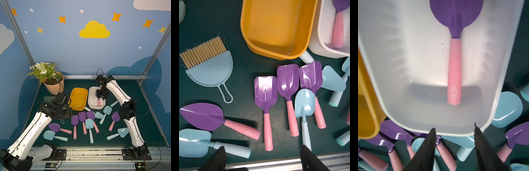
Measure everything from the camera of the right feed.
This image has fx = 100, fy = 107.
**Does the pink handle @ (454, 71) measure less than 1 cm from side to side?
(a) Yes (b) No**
b

